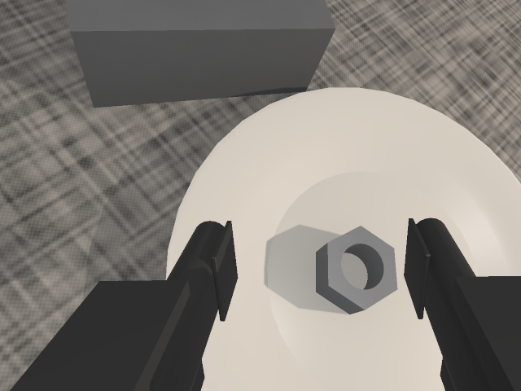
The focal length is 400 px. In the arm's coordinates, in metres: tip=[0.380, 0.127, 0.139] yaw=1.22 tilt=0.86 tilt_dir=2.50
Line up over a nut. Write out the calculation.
Nut: pixel (373, 261)
Where the gripper would land if lowered vertically: (273, 286)
Error right in the picture: about 0.053 m
Error up in the picture: about 0.014 m
Picture right, in the arm's axes = (cos(yaw), sin(yaw)) = (cos(1.22), sin(1.22)) = (0.344, 0.939)
Picture up, in the arm's axes = (-sin(yaw), cos(yaw)) = (-0.939, 0.344)
Move = error right * picture right + error up * picture up = 0.053 * (0.344, 0.939) + 0.014 * (-0.939, 0.344) = (0.005, 0.055) m
New position = tip + move = (0.380, 0.127) + (0.005, 0.055) = (0.385, 0.182) m
Length of the move = sqrt(0.005^2 + 0.055^2) = 0.055 m
Lined up before the move (within 0.02 m)? 0.055 >= 0.02, so no
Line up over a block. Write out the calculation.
Block: pixel (197, 48)
Where the gripper would land if lowered vertically: (273, 286)
Error right in the picture: about -0.052 m
Error up in the picture: about 0.109 m
Picture right, in the arm's axes = (cos(yaw), sin(yaw)) = (cos(1.22), sin(1.22)) = (0.344, 0.939)
Picture up, in the arm's axes = (-sin(yaw), cos(yaw)) = (-0.939, 0.344)
Move = error right * picture right + error up * picture up = -0.052 * (0.344, 0.939) + 0.109 * (-0.939, 0.344) = (-0.120, -0.011) m
New position = tip + move = (0.380, 0.127) + (-0.120, -0.011) = (0.260, 0.116) m
Length of the move = sqrt((-0.120)^2 + (-0.011)^2) = 0.121 m
Lined up before the move (within 0.02 m)? 0.121 >= 0.02, so no
